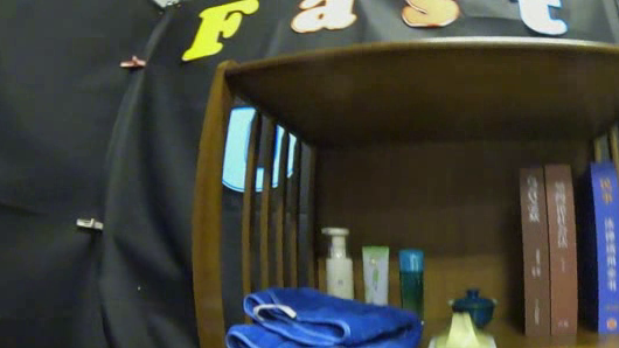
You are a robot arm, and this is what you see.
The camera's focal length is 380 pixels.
Does the surface at [416, 152] sit beyond the 1700 mm mark from the camera?
No.
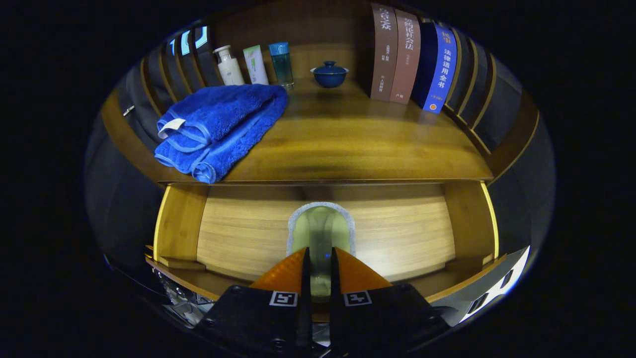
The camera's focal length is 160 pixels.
Does the surface at [304, 124] sit beyond the 510 mm mark from the camera?
No.
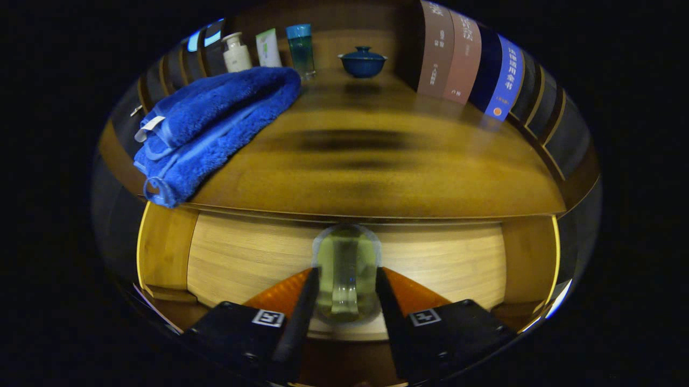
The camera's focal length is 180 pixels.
Does the surface at [315, 324] sit beyond the 83 mm mark from the camera?
Yes.
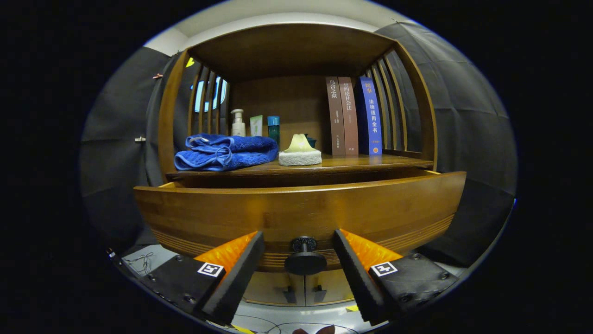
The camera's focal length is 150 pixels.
Does the surface at [175, 132] sit beyond the 360 mm mark from the camera?
Yes.
